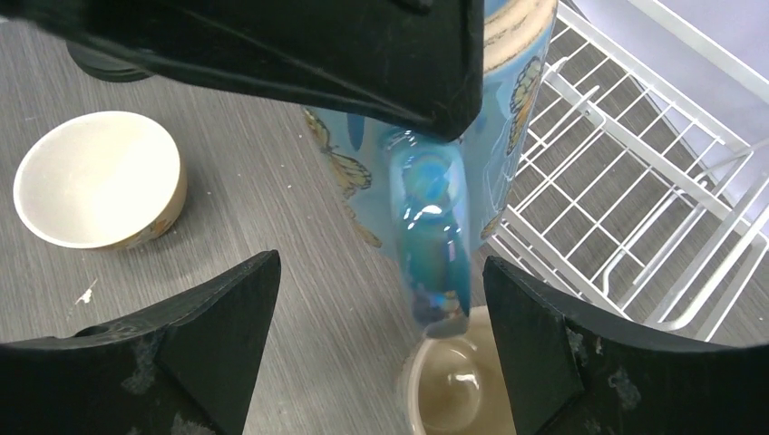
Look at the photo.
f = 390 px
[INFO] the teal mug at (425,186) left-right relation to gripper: right
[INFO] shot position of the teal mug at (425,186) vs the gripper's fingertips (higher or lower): higher
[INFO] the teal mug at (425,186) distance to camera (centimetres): 9.7
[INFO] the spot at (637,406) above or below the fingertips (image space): below
